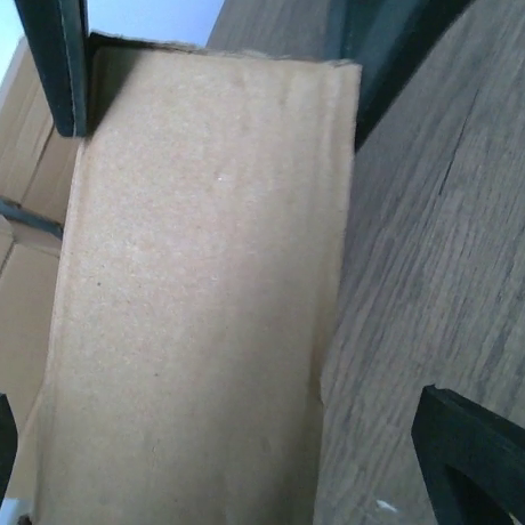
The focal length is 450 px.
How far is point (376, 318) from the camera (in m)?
0.29
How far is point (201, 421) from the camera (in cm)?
9.2
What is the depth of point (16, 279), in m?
0.32
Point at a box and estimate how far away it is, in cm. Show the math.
Location: (201, 256)
Opposite edges: (59, 279), (333, 309)
Size in the image = sqrt((333 - 59)^2 + (309 - 279)^2) = 276 px
Actual size ≈ 5.8 cm
Depth = focal length * actual size / size in the image = 450 * 5.8 / 276 = 9.5 cm
